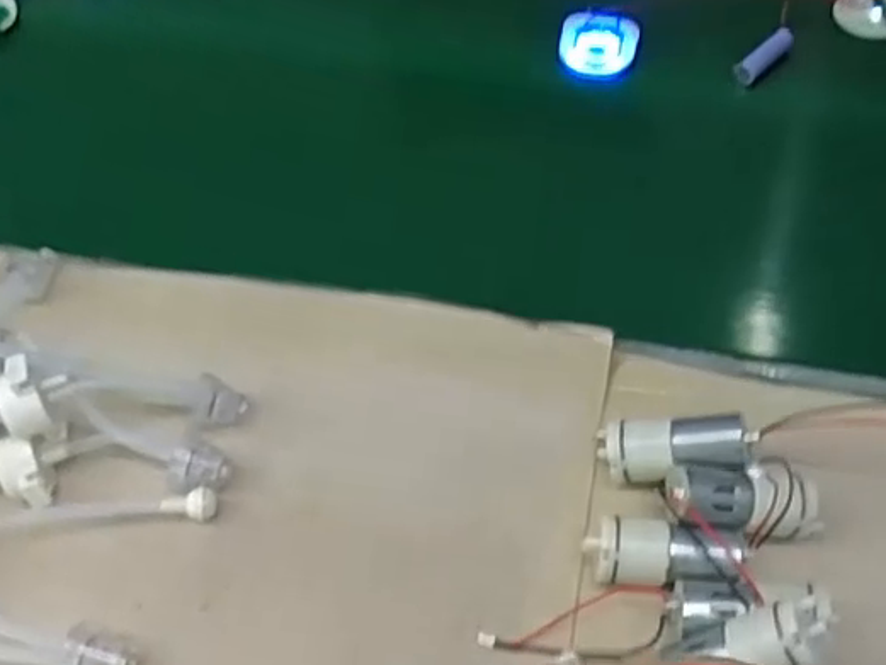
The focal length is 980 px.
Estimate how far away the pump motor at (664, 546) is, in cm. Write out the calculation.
Endpoints: (582, 548), (746, 552)
Physical size: about 6.6 cm
Size in the image = sqrt((746 - 582)^2 + (552 - 548)^2) = 164 px
Distance = focal length * physical size / size in the image = 980 * 6.6 / 164 = 39.4 cm
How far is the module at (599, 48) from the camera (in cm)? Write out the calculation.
Endpoints: (558, 43), (639, 43)
Physical size: about 5.2 cm
Size in the image = 639 - 558 = 81 px
Distance = focal length * physical size / size in the image = 980 * 5.2 / 81 = 62.9 cm
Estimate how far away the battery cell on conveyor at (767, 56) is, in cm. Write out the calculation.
Endpoints: (737, 81), (792, 32)
Physical size: about 4.7 cm
Size in the image = sqrt((792 - 737)^2 + (81 - 32)^2) = 74 px
Distance = focal length * physical size / size in the image = 980 * 4.7 / 74 = 62.2 cm
